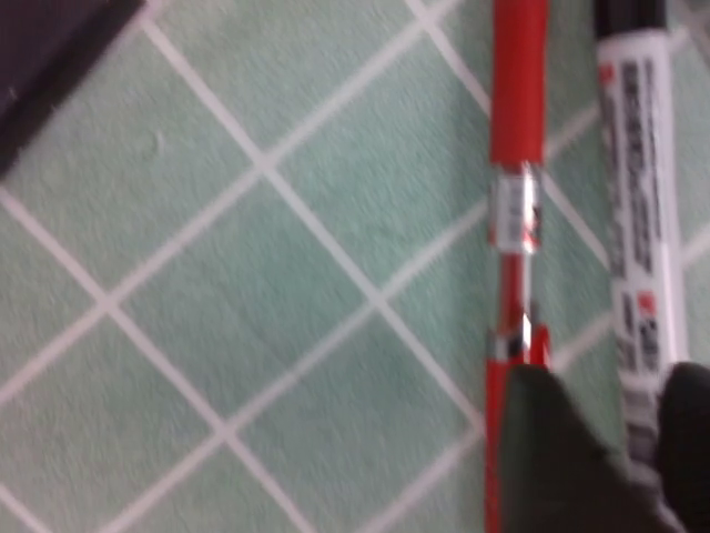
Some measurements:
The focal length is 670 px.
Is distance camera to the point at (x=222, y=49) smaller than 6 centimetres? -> No.
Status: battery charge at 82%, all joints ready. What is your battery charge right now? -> My battery charge is at 82%.
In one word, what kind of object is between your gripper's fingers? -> Marker
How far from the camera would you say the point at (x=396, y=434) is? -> Roughly 15.9 centimetres from the viewpoint.
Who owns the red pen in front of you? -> Can't tell from the photo.
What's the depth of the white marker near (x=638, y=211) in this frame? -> Approximately 14.7 centimetres.
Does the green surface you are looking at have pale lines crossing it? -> Yes, pale lines cross the green surface.
